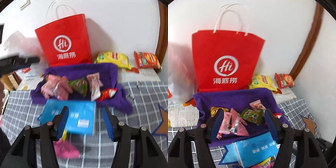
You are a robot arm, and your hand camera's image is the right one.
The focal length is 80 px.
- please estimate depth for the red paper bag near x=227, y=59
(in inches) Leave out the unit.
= 9.6
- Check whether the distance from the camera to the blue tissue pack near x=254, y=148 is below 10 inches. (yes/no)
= yes
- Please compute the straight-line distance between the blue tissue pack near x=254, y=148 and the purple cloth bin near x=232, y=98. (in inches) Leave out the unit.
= 9.2
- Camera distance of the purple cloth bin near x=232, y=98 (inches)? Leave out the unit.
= 13.6
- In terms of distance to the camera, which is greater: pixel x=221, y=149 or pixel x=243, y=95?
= pixel x=243, y=95
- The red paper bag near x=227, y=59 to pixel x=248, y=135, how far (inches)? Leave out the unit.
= 10.4
